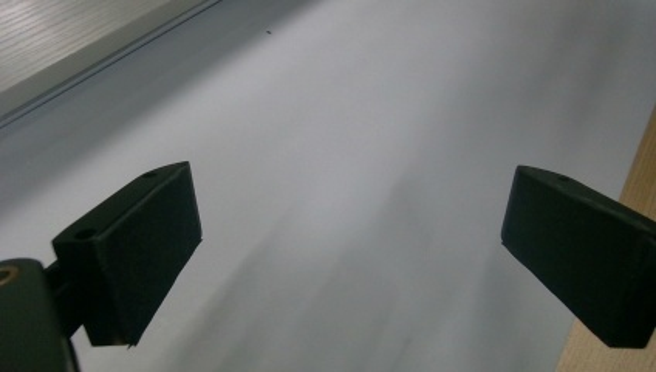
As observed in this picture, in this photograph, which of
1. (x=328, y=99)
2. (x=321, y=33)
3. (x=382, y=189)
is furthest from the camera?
(x=321, y=33)

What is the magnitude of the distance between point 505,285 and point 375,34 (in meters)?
0.154

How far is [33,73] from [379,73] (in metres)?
0.165

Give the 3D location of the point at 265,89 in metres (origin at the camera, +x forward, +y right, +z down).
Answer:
(0.174, -0.033, -0.050)

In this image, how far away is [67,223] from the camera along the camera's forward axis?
0.131 m

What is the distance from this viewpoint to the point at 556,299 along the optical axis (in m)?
0.126

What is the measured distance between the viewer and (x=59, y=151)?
148 mm

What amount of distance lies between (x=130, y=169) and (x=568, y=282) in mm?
159

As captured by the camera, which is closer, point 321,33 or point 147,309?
point 147,309

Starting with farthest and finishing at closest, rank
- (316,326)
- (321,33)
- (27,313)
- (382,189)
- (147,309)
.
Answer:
(321,33), (382,189), (316,326), (147,309), (27,313)

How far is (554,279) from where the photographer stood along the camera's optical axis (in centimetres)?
7.8

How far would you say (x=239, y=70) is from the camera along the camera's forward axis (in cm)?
18.0

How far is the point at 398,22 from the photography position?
0.209 metres

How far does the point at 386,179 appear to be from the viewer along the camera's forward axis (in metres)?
0.150

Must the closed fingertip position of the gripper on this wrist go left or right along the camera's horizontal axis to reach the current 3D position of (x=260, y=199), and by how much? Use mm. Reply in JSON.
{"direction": "left", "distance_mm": 38}

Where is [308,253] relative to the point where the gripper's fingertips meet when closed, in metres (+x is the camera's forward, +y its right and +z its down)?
(0.019, -0.017, 0.024)

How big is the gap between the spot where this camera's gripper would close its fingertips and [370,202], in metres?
0.033

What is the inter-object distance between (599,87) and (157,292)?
0.781ft

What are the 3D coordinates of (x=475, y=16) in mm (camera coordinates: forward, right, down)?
(218, 96, -111)

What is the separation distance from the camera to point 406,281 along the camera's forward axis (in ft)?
0.415

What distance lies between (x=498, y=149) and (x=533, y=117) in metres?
0.033

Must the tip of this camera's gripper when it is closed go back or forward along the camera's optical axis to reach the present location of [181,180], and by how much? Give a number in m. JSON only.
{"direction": "back", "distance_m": 0.023}

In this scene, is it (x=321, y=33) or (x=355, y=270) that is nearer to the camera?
(x=355, y=270)

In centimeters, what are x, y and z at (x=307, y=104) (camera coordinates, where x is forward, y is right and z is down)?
(17.0, -1.1, -4.1)

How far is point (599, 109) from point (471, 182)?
0.315 feet

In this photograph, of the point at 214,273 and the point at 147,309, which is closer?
the point at 147,309

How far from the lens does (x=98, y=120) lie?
0.518 ft
